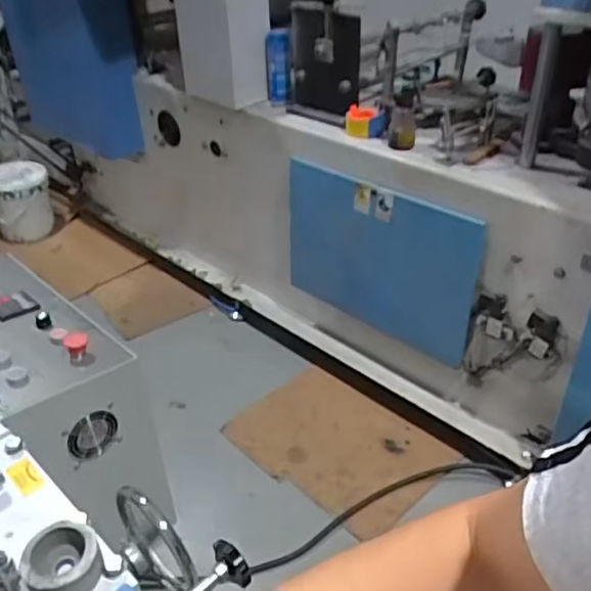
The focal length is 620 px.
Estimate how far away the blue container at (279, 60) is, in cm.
162.2
